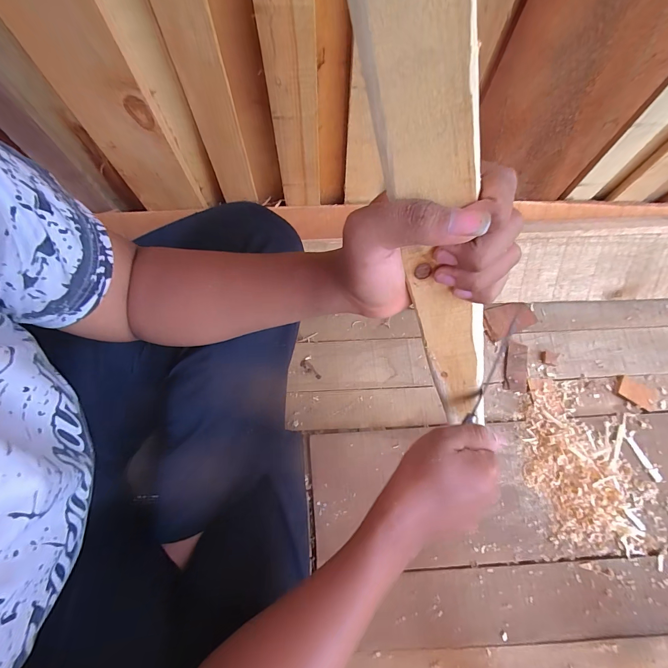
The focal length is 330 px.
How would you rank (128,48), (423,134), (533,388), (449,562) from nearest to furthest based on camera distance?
1. (423,134)
2. (128,48)
3. (449,562)
4. (533,388)

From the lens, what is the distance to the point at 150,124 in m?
0.395

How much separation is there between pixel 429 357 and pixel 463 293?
0.086 m

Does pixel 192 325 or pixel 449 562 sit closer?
pixel 192 325

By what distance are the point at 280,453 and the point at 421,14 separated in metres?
0.410

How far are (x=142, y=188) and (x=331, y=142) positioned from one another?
28.1 cm

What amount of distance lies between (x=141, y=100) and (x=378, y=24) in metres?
0.362

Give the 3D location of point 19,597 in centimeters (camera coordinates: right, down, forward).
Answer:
(-19.4, 16.2, 20.5)

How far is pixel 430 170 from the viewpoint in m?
0.163

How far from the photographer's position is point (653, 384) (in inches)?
22.84

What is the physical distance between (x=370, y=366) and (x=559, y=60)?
1.479 ft

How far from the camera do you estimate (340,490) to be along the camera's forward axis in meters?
0.512

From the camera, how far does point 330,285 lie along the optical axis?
0.244 meters

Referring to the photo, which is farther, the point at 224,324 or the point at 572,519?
the point at 572,519

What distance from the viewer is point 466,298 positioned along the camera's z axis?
220mm

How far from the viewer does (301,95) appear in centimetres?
37.2

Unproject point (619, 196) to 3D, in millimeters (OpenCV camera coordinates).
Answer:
(486, -235, 569)

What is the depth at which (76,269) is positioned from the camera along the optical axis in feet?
0.856

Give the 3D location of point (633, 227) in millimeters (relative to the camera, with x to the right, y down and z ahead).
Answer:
(495, -176, 553)

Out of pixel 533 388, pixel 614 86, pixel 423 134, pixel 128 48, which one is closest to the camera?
pixel 423 134

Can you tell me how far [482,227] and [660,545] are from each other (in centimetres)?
64.4

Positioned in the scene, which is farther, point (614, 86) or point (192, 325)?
point (614, 86)

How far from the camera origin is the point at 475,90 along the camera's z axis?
0.138m
